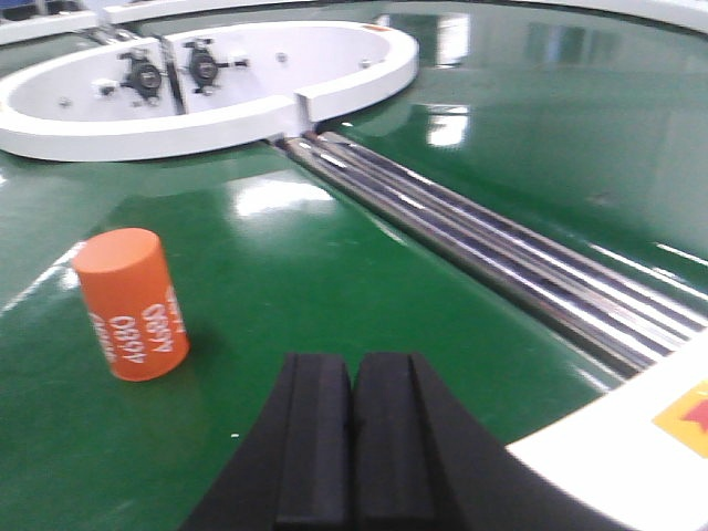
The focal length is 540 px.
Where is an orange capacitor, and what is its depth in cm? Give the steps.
Pixel: (131, 304)
Endpoints: (109, 232), (158, 377)
Apparent size = sqrt((158 - 109)^2 + (377 - 232)^2) = 153 px
Real size: about 8.9 cm
Depth = focal length * real size / apparent size = 540 * 8.9 / 153 = 31.4 cm
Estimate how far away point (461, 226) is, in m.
0.44
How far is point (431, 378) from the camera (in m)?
0.10
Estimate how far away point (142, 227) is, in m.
0.48
